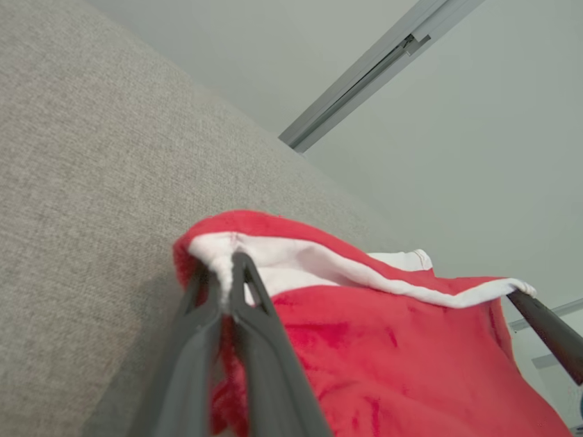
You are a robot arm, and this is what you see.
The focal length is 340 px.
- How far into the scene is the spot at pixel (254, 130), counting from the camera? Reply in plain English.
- Along the camera's viewing axis, the spot at pixel (254, 130) is 0.276 m out.
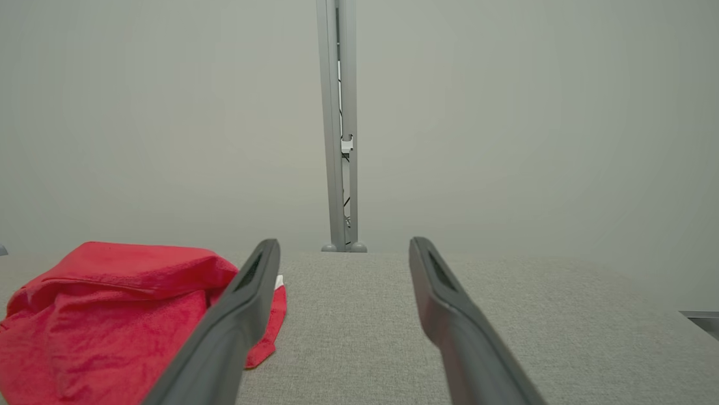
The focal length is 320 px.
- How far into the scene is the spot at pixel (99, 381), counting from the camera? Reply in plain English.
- Along the camera's viewing axis, the spot at pixel (99, 381) is 0.197 m out.
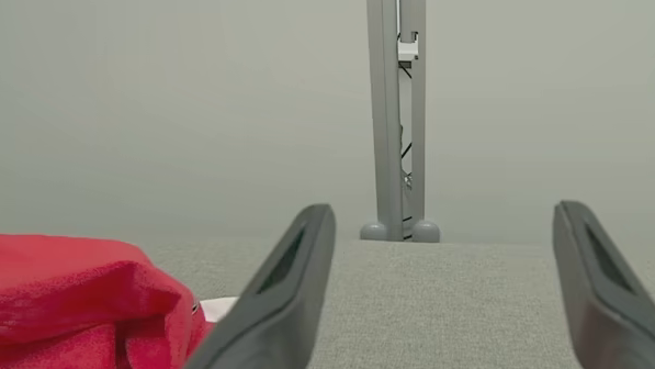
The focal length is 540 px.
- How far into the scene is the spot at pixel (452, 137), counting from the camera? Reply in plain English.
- Along the camera's viewing axis, the spot at pixel (452, 137) is 0.696 m out.
